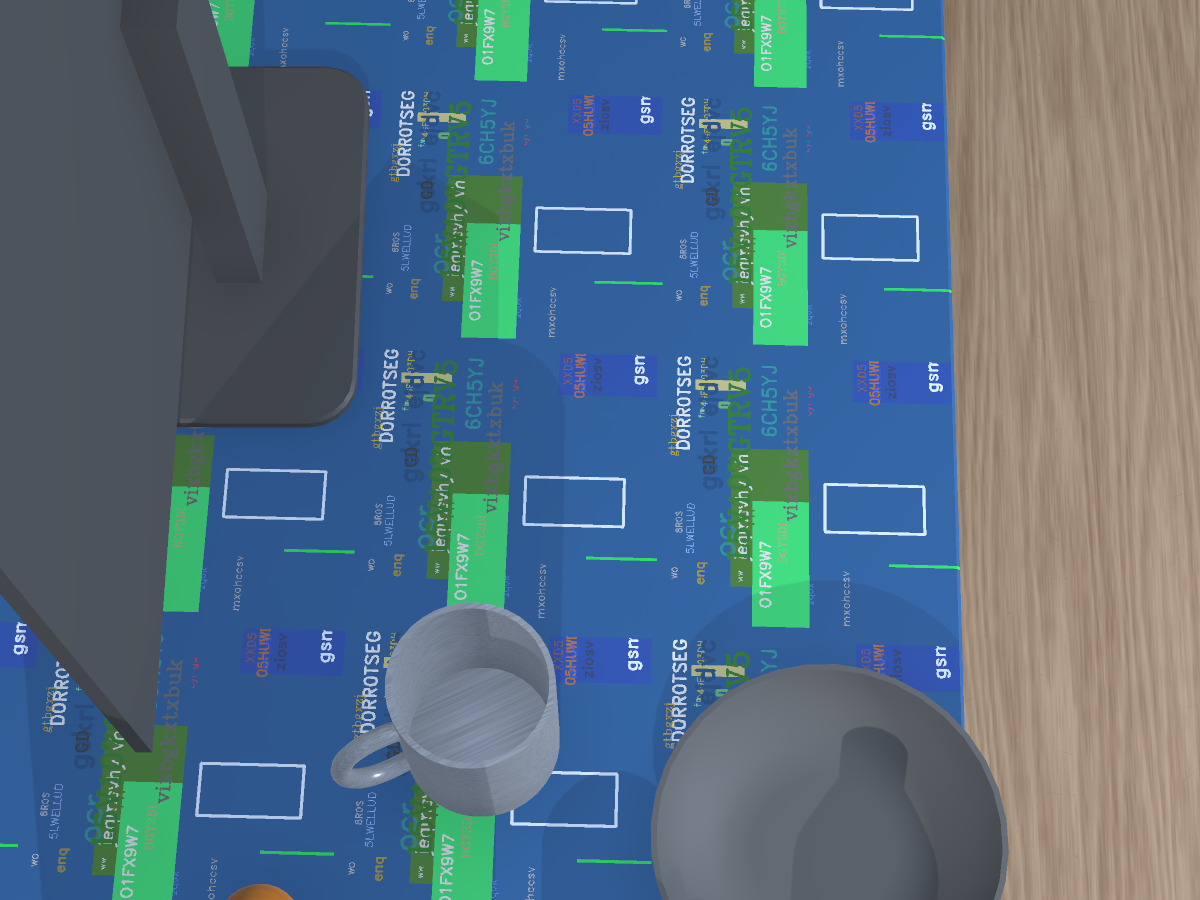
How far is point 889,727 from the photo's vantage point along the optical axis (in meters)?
1.167

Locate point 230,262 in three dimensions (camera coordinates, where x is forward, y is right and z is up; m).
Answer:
(1.237, -0.200, 0.102)

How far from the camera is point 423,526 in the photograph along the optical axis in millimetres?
1222

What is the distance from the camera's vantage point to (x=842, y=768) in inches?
46.15

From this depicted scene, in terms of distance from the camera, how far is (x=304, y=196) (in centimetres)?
128.0

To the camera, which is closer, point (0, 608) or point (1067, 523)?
point (0, 608)

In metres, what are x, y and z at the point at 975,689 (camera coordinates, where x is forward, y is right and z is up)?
(1.920, 0.316, -0.202)

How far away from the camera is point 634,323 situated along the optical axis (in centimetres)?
126.4

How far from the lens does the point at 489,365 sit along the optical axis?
1.255 m

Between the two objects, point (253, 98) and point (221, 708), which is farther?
point (253, 98)

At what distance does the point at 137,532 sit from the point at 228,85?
0.241 metres

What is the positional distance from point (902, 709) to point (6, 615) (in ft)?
1.549

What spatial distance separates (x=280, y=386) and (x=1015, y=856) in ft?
2.931

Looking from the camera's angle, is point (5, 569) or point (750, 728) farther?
point (750, 728)

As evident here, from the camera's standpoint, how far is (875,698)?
1.163m

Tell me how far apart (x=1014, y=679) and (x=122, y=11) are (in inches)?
44.82

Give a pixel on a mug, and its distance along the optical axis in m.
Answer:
(465,712), 1.183 m

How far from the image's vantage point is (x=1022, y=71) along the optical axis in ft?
6.974
